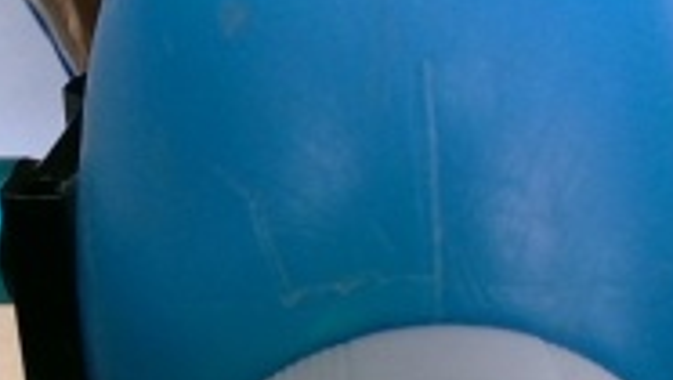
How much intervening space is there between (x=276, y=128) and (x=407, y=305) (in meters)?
0.02

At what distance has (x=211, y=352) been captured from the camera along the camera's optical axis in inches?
2.73

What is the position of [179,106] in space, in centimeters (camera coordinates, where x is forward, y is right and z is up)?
(7.1, -1.4, 0.8)

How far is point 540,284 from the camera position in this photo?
6.8cm

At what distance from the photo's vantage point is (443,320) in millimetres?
67

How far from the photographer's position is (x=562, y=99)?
2.78 inches

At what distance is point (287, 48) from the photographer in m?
0.07

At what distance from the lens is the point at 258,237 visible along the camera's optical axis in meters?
0.07

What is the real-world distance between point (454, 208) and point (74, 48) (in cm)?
9.6

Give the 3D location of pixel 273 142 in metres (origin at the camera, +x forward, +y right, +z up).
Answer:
(0.068, -0.006, 0.004)

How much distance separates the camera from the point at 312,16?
6.9cm

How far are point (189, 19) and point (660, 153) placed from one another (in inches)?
1.80

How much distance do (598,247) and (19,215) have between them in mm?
59

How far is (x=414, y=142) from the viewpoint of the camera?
0.222 feet

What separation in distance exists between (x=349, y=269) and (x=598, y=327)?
2.2 centimetres

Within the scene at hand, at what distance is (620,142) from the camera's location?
0.07 metres

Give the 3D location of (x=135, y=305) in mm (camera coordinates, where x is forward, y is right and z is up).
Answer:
(73, -19, -10)
